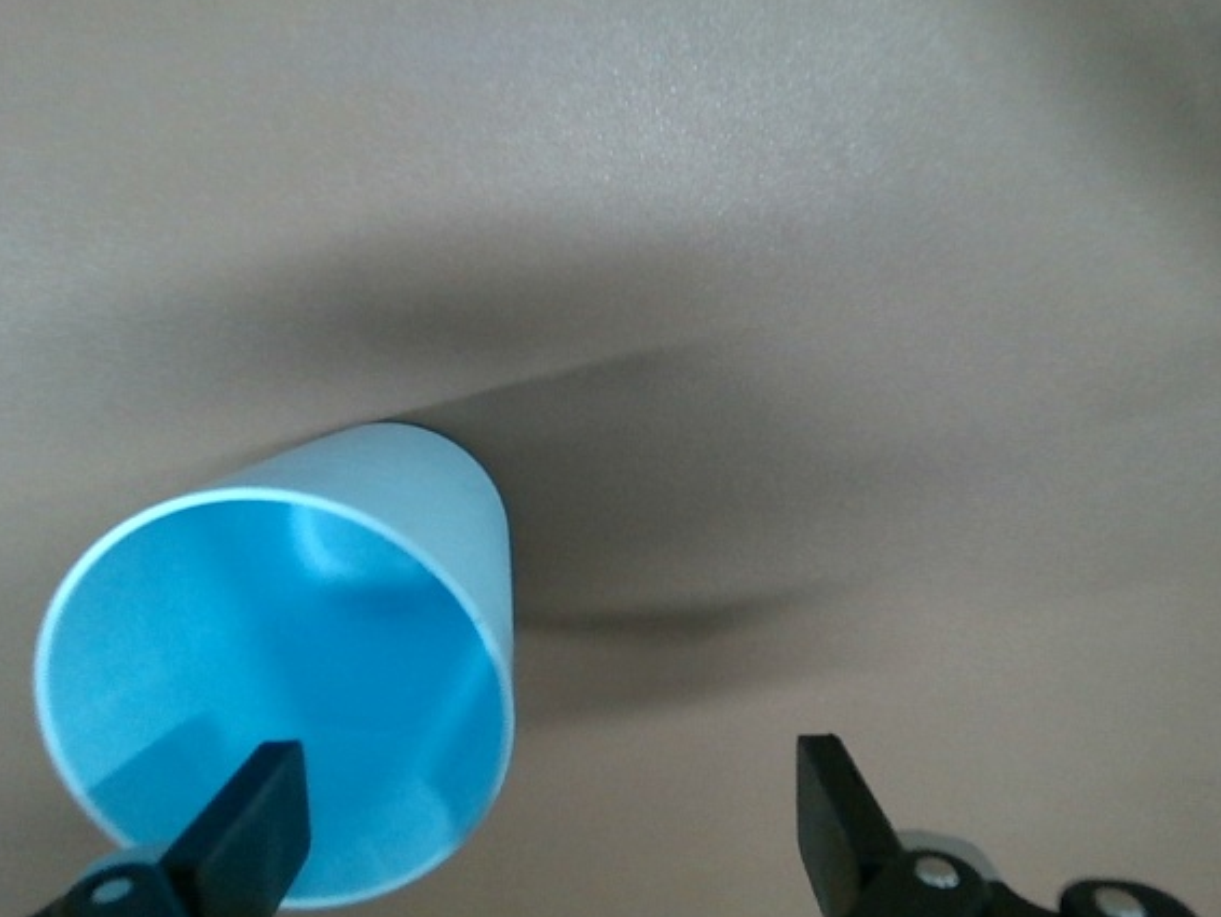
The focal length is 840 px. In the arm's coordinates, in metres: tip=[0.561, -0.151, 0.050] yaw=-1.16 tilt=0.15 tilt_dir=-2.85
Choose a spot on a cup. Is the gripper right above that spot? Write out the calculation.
Cup: pixel (318, 600)
Going straight down, the gripper lands at: (569, 612)
Error right in the image: about -0.063 m
Error up in the image: about 0.008 m
Image right, in the arm's axes = (cos(yaw), sin(yaw)) = (cos(-1.16), sin(-1.16)) = (0.399, -0.917)
Image up, in the arm's axes = (-sin(yaw), cos(yaw)) = (0.917, 0.399)
Move = error right * image right + error up * image up = -0.063 * (0.399, -0.917) + 0.008 * (0.917, 0.399) = (-0.018, 0.061) m
Target = tip + move = (0.561, -0.151) + (-0.018, 0.061) = (0.543, -0.090) m
Length of the move = sqrt((-0.018)^2 + 0.061^2) = 0.064 m
Lined up (within 0.02 m)? 0.064 >= 0.02, so no
